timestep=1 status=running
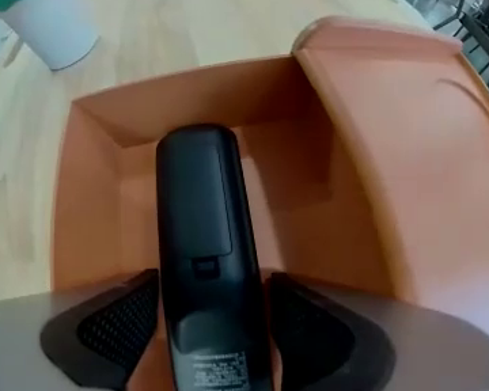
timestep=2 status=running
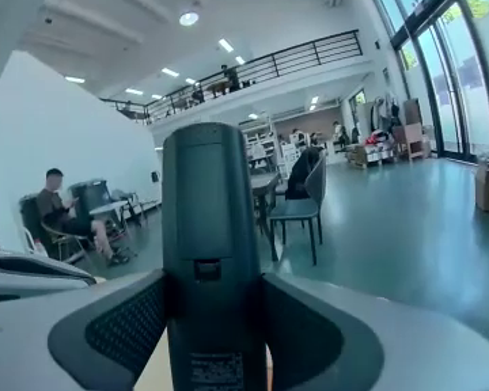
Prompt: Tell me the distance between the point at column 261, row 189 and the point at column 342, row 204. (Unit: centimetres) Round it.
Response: 152

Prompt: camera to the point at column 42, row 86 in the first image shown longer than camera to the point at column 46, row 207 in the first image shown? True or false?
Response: true

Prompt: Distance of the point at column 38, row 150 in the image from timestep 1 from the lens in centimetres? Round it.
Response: 13

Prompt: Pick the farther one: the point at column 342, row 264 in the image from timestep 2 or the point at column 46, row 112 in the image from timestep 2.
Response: point at column 46, row 112 in the image from timestep 2

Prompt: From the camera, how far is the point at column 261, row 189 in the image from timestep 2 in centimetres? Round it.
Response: 151

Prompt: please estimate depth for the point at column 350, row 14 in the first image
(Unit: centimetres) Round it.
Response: 21

